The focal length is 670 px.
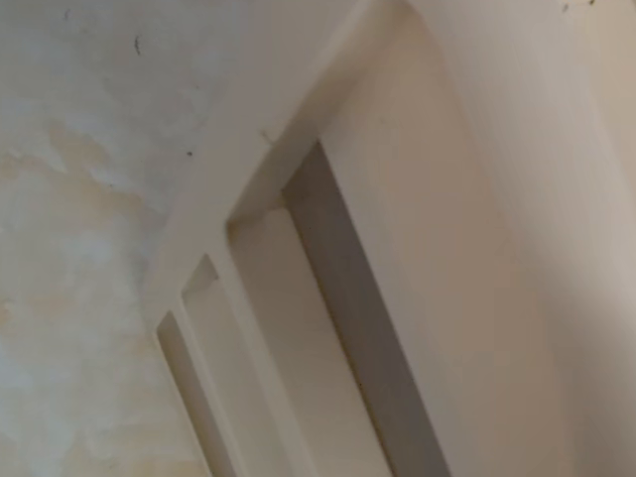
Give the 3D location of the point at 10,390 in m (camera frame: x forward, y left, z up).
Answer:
(0.310, 0.109, -0.055)

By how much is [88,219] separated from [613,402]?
291 millimetres

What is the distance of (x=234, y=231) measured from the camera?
175mm

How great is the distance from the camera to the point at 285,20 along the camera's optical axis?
11.7 cm

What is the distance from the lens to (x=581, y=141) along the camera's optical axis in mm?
69

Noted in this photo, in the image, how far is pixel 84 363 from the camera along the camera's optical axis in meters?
0.319

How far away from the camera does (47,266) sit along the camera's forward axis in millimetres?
324

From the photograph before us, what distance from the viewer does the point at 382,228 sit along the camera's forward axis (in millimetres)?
119

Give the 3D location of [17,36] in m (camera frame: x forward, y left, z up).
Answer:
(0.344, 0.117, 0.080)

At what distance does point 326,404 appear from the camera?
0.171 metres

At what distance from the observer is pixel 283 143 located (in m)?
0.135

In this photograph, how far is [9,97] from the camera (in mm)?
337

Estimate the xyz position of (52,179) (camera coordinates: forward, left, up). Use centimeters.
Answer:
(33.3, 10.2, 2.2)

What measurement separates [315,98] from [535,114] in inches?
2.11
